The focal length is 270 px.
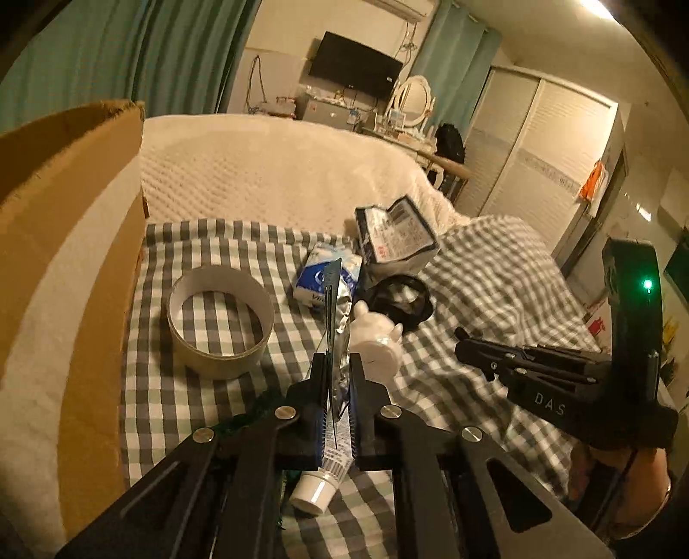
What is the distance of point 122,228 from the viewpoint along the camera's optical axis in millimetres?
118

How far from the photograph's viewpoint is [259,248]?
9.60 inches

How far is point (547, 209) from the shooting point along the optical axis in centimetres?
144.5

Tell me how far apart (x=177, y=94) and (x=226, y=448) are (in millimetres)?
2255

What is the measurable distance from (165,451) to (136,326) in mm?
94

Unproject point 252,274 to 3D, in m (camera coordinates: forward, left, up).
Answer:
(0.230, 0.073, 0.018)

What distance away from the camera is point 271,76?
55.89 inches

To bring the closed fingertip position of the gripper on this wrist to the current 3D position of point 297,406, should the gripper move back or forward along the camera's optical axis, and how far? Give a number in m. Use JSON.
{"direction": "back", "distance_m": 0.050}

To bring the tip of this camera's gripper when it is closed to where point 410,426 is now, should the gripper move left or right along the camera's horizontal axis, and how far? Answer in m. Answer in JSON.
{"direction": "right", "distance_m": 0.022}

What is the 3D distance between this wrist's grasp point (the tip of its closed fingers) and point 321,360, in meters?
0.02

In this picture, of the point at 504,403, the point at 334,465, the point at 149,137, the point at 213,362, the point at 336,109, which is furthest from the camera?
the point at 336,109

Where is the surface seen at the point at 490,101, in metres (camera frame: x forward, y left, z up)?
(1.714, -1.508, 1.868)

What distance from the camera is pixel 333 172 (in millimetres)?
381

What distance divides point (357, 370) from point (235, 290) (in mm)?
140

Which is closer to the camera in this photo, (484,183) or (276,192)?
(276,192)

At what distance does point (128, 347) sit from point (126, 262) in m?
0.06

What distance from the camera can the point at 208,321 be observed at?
0.605ft

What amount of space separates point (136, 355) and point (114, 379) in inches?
1.65

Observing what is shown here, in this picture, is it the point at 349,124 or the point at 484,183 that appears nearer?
the point at 349,124

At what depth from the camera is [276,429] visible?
70mm

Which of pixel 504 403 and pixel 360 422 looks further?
pixel 504 403

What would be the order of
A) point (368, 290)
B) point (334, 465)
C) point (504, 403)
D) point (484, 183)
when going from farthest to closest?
1. point (484, 183)
2. point (368, 290)
3. point (504, 403)
4. point (334, 465)

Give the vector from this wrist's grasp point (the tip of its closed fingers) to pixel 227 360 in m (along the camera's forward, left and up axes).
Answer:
(0.015, 0.064, -0.005)

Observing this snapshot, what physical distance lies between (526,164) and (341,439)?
2398 mm

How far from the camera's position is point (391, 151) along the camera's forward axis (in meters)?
0.55

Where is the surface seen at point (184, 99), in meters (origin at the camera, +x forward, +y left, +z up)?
(1.334, 1.116, 1.451)

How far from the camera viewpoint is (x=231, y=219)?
0.839 ft
